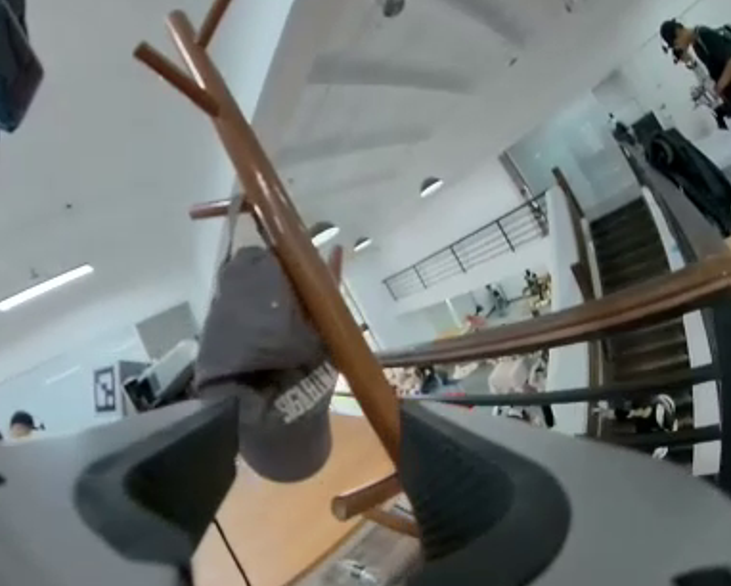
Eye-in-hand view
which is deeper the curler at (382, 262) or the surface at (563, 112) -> This photo doesn't show any curler.
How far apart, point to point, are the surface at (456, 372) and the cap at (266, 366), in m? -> 8.13 m
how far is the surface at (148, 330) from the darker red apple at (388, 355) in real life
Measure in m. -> I can't tell, because I don't see any darker red apple.
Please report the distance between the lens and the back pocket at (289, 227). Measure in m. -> I can't tell, because I don't see any back pocket.
